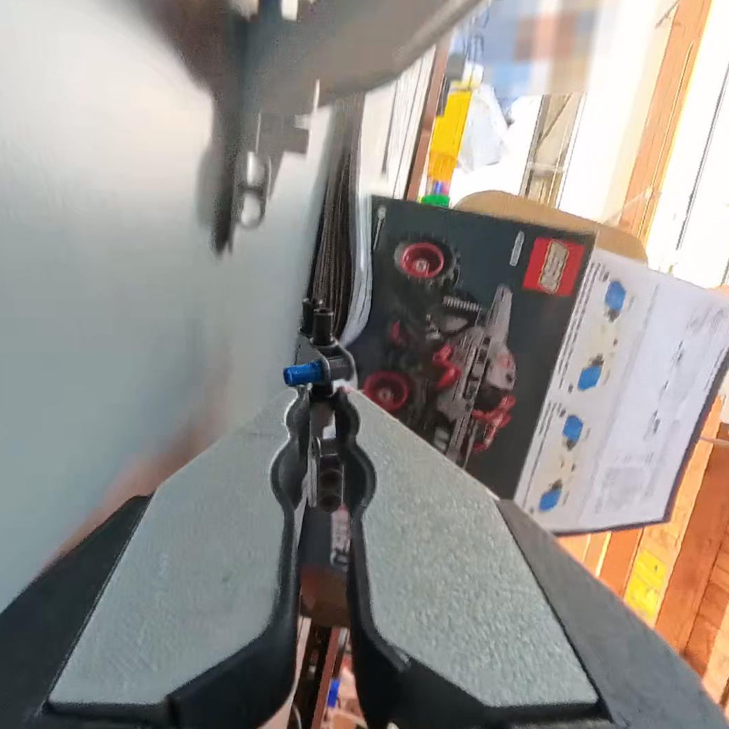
closest between pixel (464,387) and pixel (543,562)	pixel (543,562)
closest between pixel (585,586) and the box at (546,356)	pixel (585,586)
closest between pixel (369,30) and pixel (108,84)	pixel (108,84)
closest between pixel (725,69) and pixel (649,657)	pixel (649,657)
dist pixel (369,30) to the box at (546,356) (millimetres)	286
3D dist pixel (649,657) to pixel (543,562) (millimetres)	18
spatial distance pixel (464,387) to pixel (725,69) (millimetres)	6624
